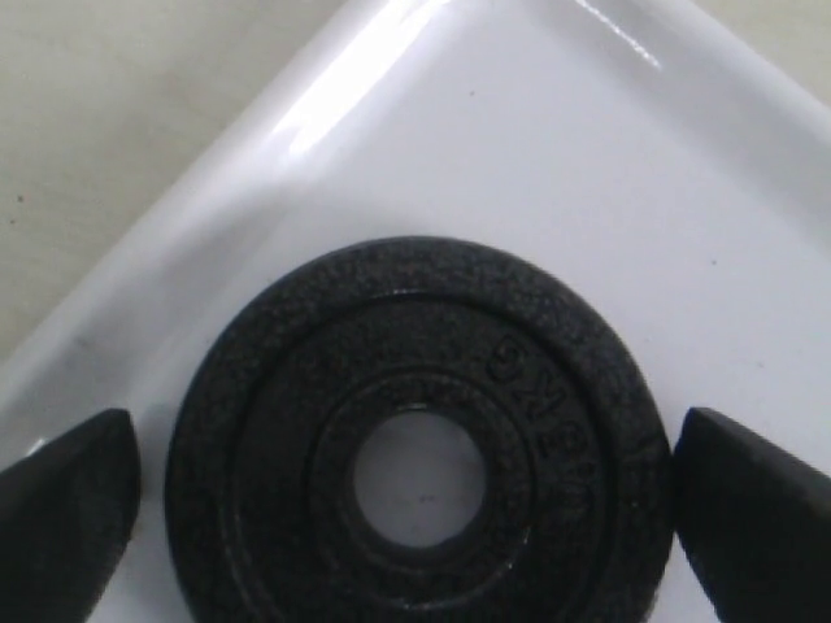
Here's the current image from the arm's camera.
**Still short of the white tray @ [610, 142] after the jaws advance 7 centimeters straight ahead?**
no

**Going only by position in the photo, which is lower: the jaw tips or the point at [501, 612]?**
the point at [501, 612]

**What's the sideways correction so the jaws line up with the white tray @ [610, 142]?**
right: 4.3 centimeters

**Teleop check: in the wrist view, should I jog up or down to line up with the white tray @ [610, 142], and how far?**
up: 5.2 centimeters

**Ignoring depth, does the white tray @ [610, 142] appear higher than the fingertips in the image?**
yes

